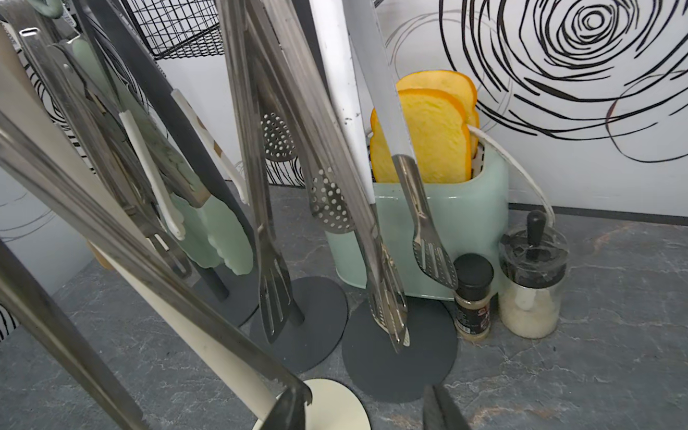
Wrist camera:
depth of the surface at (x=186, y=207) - 30.6 centimetres
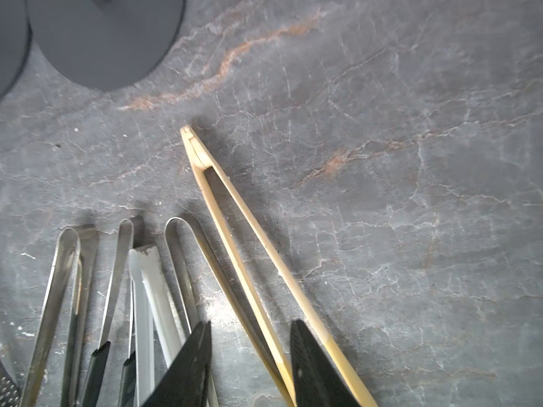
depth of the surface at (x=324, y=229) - 18.7 centimetres
